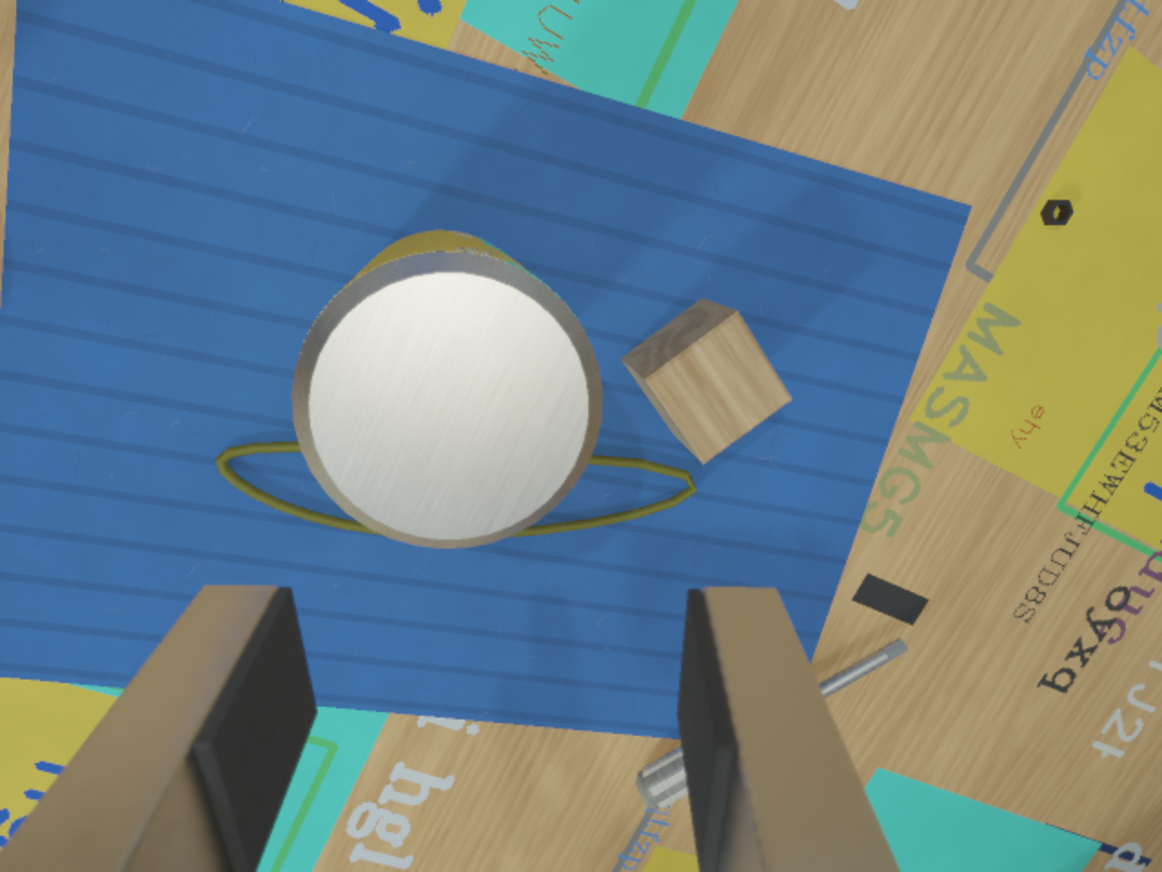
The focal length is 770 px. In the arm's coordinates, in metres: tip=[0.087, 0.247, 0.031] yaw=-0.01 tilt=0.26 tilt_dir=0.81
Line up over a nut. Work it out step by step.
Nut: pixel (1063, 211)
Going straight down, the gripper lands at: (468, 454)
Offset right in the picture ≈ 0.241 m
Offset up in the picture ≈ 0.048 m
Picture right, in the arm's axes = (cos(yaw), sin(yaw)) = (cos(-0.01), sin(-0.01)) = (1.000, -0.010)
Picture up, in the arm's axes = (-sin(yaw), cos(yaw)) = (0.010, 1.000)
Move = offset right × picture right + offset up × picture up = 0.241 × (1.000, -0.010) + 0.048 × (0.010, 1.000) = (0.241, 0.046) m
Target = tip + move = (0.087, 0.247) + (0.241, 0.046) = (0.328, 0.293) m
Distance to move = √(0.241² + 0.046²) = 0.245 m
Lined up before moving (within 0.02 m)? 0.245 ≥ 0.02, so no
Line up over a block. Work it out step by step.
Block: pixel (707, 378)
Going straight down, the gripper lands at: (468, 454)
Offset right in the picture ≈ 0.083 m
Offset up in the picture ≈ -0.005 m, ignoring height (the point only appears above the landing spot because of the viewpoint)
Picture right, in the arm's axes = (cos(yaw), sin(yaw)) = (cos(-0.01), sin(-0.01)) = (1.000, -0.010)
Picture up, in the arm's axes = (-sin(yaw), cos(yaw)) = (0.010, 1.000)
Move = offset right × picture right + offset up × picture up = 0.083 × (1.000, -0.010) + (-0.005) × (0.010, 1.000) = (0.083, -0.006) m
Target = tip + move = (0.087, 0.247) + (0.083, -0.006) = (0.170, 0.241) m
Distance to move = √(0.083² + (-0.006)²) = 0.083 m
Lined up before moving (within 0.02 m)? 0.083 ≥ 0.02, so no
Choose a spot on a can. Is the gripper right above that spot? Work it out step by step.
Can: pixel (447, 395)
Going straight down, the gripper lands at: (468, 454)
Offset right in the picture ≈ -0.003 m
Offset up in the picture ≈ 0.013 m
Picture right, in the arm's axes = (cos(yaw), sin(yaw)) = (cos(-0.01), sin(-0.01)) = (1.000, -0.010)
Picture up, in the arm's axes = (-sin(yaw), cos(yaw)) = (0.010, 1.000)
Move = offset right × picture right + offset up × picture up = -0.003 × (1.000, -0.010) + 0.013 × (0.010, 1.000) = (-0.003, 0.013) m
Target = tip + move = (0.087, 0.247) + (-0.003, 0.013) = (0.084, 0.260) m
Distance to move = √((-0.003)² + 0.013²) = 0.013 m
Lined up (within 0.02 m)? 0.013 < 0.02, so yes
